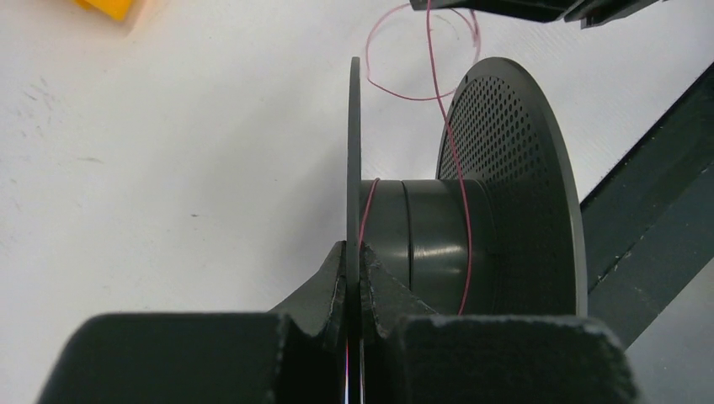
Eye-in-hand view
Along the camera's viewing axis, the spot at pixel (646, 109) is 36.9 cm out.
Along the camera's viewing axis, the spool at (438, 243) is 16.6 cm out.
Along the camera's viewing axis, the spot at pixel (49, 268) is 35.9 cm out.
